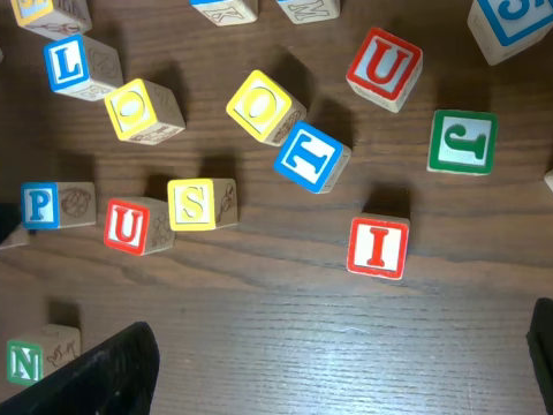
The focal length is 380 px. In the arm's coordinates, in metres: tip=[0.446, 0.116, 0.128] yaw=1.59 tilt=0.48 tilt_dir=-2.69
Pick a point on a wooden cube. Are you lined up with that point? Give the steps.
Wooden cube: at (43, 349)
Where the gripper would land: (373, 273)
Gap right in the picture ≈ -0.223 m
Gap up in the picture ≈ -0.064 m
Picture right, in the arm's axes = (cos(yaw), sin(yaw)) = (cos(1.59), sin(1.59)) = (-0.019, 1.000)
Picture up, in the arm's axes = (-sin(yaw), cos(yaw)) = (-1.000, -0.019)
Move = gap right · picture right + gap up · picture up = -0.223 · (-0.019, 1.000) + (-0.064) · (-1.000, -0.019) = (0.068, -0.222) m
Goal = tip + move = (0.446, 0.116) + (0.068, -0.222) = (0.514, -0.106) m
Length of the move = √(0.068² + (-0.222)²) = 0.232 m
Lined up (within 0.02 m)? 0.232 ≥ 0.02, so no
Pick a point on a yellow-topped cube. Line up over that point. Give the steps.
Yellow-topped cube: at (266, 110)
Where the gripper would land: (373, 273)
Gap right in the picture ≈ -0.059 m
Gap up in the picture ≈ 0.087 m
Picture right, in the arm's axes = (cos(yaw), sin(yaw)) = (cos(1.59), sin(1.59)) = (-0.019, 1.000)
Picture up, in the arm's axes = (-sin(yaw), cos(yaw)) = (-1.000, -0.019)
Move = gap right · picture right + gap up · picture up = -0.059 · (-0.019, 1.000) + 0.087 · (-1.000, -0.019) = (-0.086, -0.061) m
Goal = tip + move = (0.446, 0.116) + (-0.086, -0.061) = (0.360, 0.055) m
Length of the move = √((-0.086)² + (-0.061)²) = 0.105 m
Lined up to begin with (within 0.02 m)? 0.105 ≥ 0.02, so no
